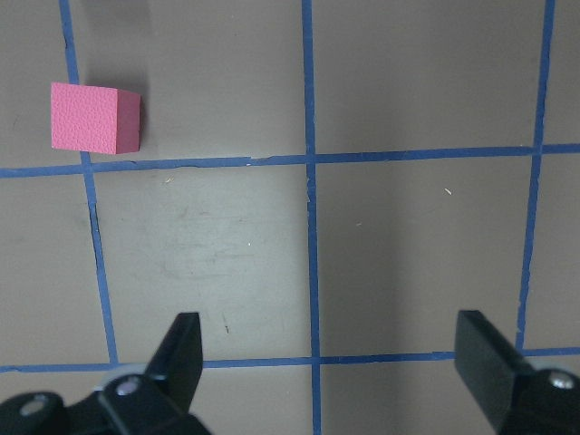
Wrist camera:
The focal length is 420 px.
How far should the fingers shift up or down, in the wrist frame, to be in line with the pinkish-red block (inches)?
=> up: 3.2
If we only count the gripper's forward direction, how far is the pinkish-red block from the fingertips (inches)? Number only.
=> 9.5
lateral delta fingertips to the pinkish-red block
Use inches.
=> left: 7.9
